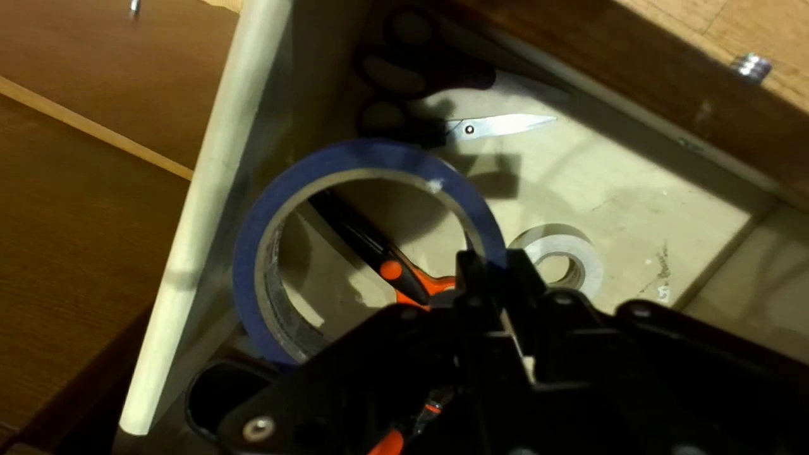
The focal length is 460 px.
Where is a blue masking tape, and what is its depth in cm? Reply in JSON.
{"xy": [366, 158], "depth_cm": 15.7}
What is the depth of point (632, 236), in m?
0.308
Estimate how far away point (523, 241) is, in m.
0.303
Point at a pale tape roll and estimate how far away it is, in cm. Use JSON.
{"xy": [546, 241], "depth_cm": 29.8}
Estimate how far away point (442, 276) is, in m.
0.332
